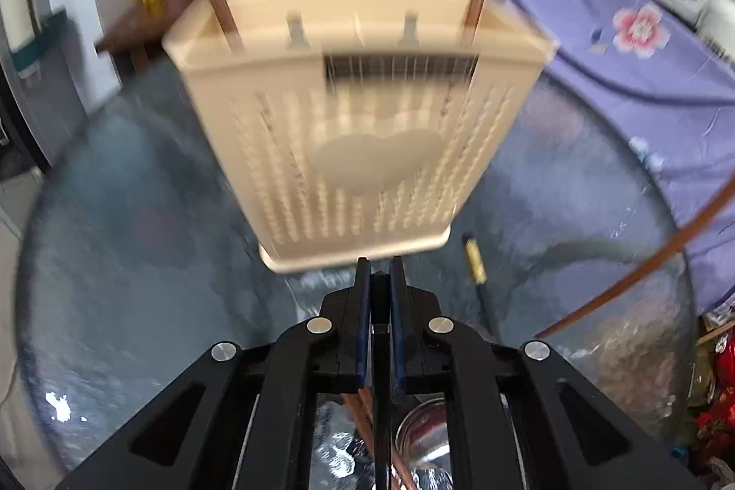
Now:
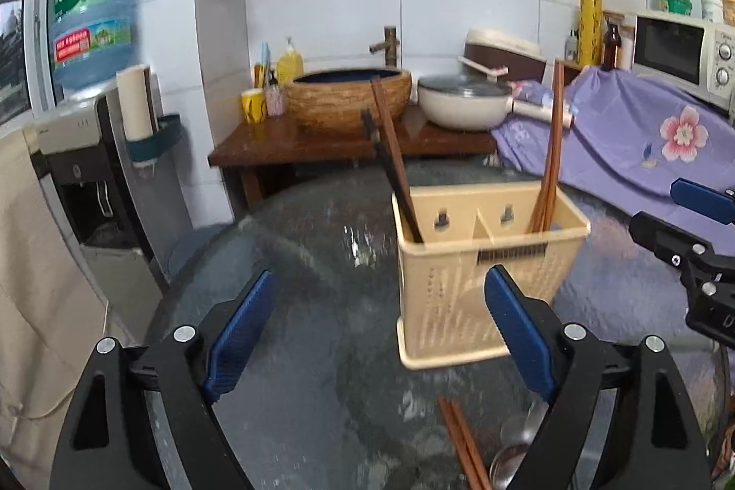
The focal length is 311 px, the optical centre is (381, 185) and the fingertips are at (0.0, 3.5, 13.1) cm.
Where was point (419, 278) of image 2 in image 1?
[219, 117]
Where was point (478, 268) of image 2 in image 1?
[333, 97]
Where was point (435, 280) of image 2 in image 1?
[252, 122]
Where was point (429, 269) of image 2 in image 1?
[230, 98]
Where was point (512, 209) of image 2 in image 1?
[417, 22]
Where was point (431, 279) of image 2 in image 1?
[243, 120]
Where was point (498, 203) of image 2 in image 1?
[393, 10]
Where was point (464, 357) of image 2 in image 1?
[355, 255]
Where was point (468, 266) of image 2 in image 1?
[309, 91]
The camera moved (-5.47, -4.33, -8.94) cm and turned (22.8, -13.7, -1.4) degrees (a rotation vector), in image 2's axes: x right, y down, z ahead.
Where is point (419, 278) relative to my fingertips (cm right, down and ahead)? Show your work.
Same point in image 1: (219, 117)
Lens distortion: too large to triangulate
Estimated depth ≈ 19.3 cm
Right of the camera ≈ 2.5 cm
Down from the camera ≈ 6.0 cm
Offset = (right, down, depth) − fingertips = (2.5, 6.0, 19.3) − (0.0, 3.5, 13.1) = (2.5, 2.5, 6.2) cm
Between the fingers? no
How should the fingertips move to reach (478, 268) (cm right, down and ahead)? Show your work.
Same point in image 1: (333, 97)
Lens distortion: too large to triangulate
Estimated depth ≈ 19.2 cm
Right of the camera ≈ 6.4 cm
Down from the camera ≈ 5.5 cm
Offset = (right, down, depth) − fingertips = (6.4, 5.5, 19.2) − (0.0, 3.5, 13.1) = (6.4, 2.0, 6.1) cm
Between the fingers? no
